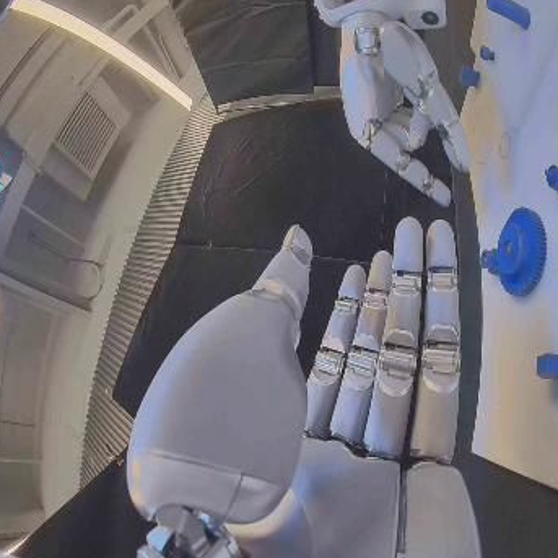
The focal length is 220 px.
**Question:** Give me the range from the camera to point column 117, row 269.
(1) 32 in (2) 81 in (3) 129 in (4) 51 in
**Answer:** (4)

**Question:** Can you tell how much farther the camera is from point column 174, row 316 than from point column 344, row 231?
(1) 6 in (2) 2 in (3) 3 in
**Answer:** (1)

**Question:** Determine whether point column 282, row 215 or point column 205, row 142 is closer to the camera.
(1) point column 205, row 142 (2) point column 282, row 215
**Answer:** (2)

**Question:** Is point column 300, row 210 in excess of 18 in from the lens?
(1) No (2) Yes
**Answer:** (2)

